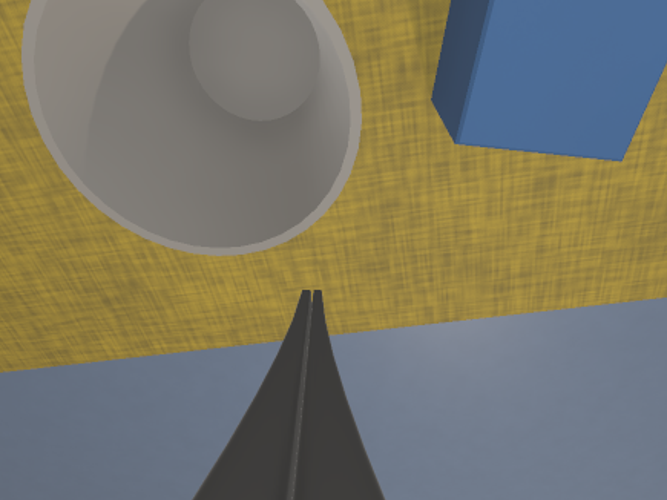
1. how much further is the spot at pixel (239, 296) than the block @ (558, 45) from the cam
Depth difference is 5.3 inches.
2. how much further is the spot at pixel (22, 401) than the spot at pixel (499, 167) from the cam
Depth difference is 47.4 inches.
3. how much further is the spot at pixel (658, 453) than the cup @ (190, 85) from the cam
Depth difference is 50.4 inches.
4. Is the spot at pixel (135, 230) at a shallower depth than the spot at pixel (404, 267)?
yes
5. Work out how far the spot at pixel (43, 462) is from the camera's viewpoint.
Looks like 63.2 inches.
